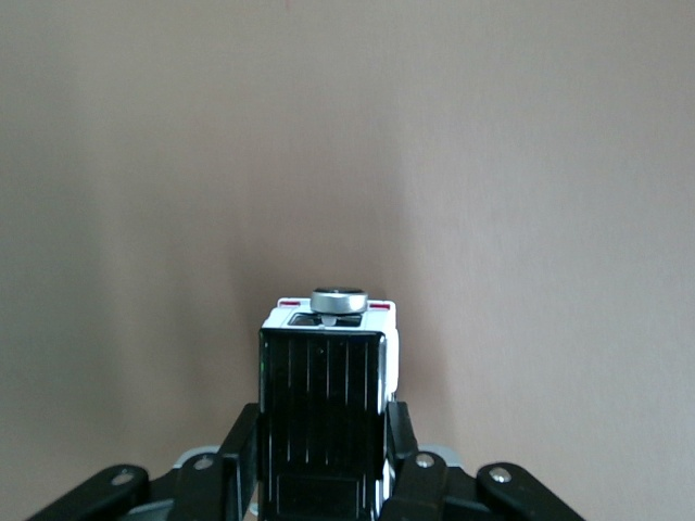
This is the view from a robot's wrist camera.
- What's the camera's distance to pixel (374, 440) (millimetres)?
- 133 mm
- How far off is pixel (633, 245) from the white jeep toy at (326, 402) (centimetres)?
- 14.1 cm
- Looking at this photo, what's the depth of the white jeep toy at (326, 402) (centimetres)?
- 13.0 cm
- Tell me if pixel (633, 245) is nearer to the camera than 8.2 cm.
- nope
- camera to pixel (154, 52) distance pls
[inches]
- 7.3 in
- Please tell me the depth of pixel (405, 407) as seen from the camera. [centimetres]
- 15.3 cm
